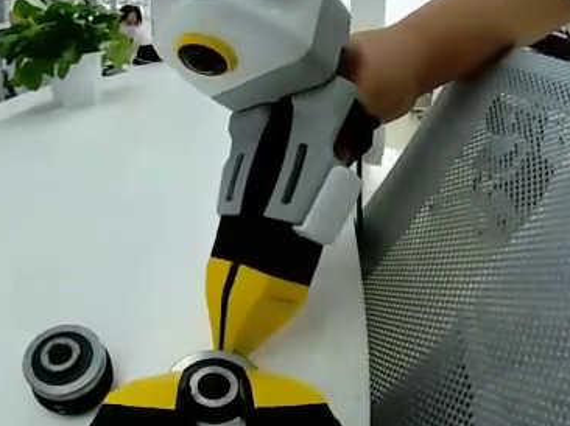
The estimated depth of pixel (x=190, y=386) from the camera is 11 centimeters.
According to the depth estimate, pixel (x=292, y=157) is 14 centimeters from the camera.
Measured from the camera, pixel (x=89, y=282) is 18 centimeters away.
